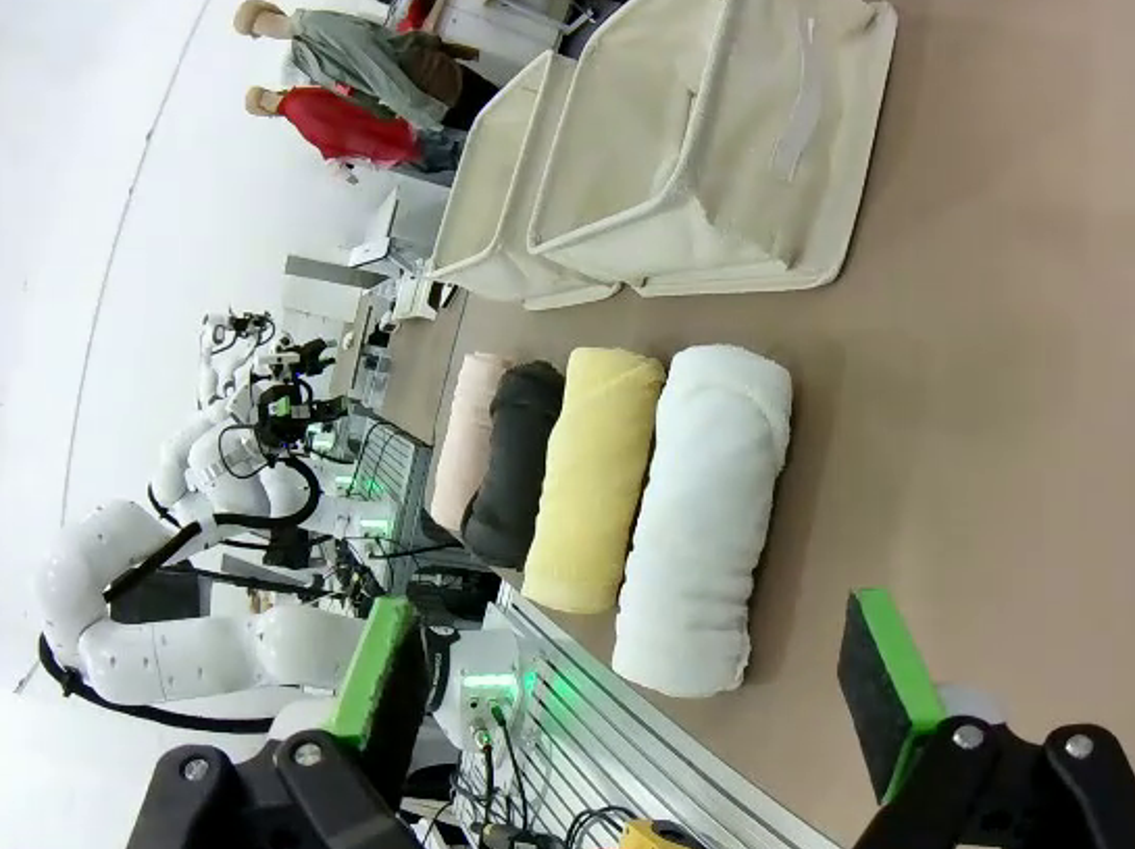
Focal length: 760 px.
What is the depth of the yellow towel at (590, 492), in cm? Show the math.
True size ≈ 20.9 cm
Edges: (566, 611), (619, 350)
Apparent size = √((619 − 566)² + (611 − 350)²) = 266 px
Distance = focal length × true size ÷ apparent size = 760 × 20.9 ÷ 266 = 59.7 cm
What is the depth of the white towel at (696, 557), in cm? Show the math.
True size ≈ 20.4 cm
Edges: (672, 693), (735, 349)
Apparent size = √((735 − 672)² + (693 − 349)²) = 350 px
Distance = focal length × true size ÷ apparent size = 760 × 20.4 ÷ 350 = 44.3 cm
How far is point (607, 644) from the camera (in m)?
0.60
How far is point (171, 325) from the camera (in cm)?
439.6
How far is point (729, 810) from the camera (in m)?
0.64
